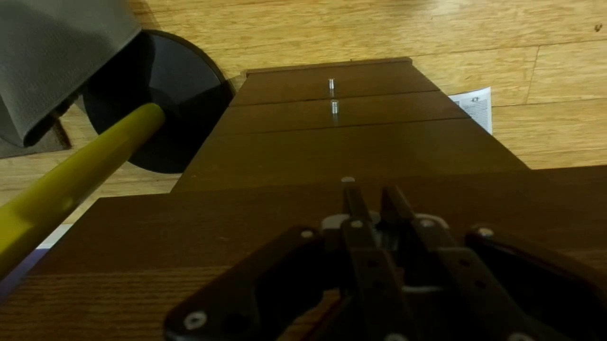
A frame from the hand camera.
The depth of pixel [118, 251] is 18.6 centimeters.
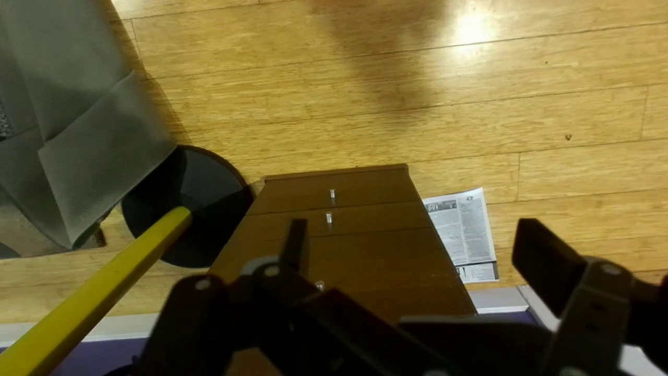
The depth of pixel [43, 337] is 53.6 centimeters.
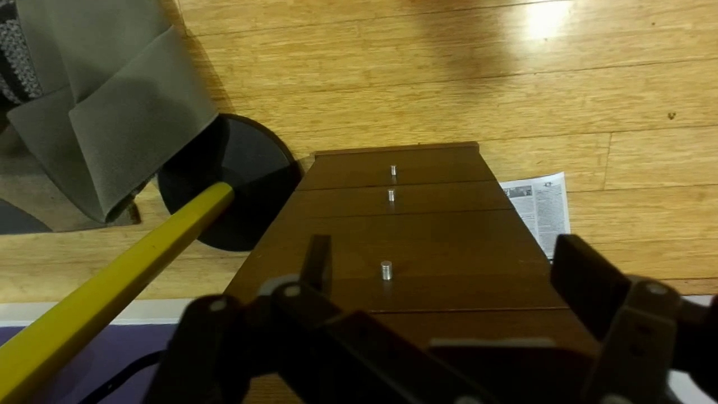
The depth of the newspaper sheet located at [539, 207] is 97.3 centimeters.
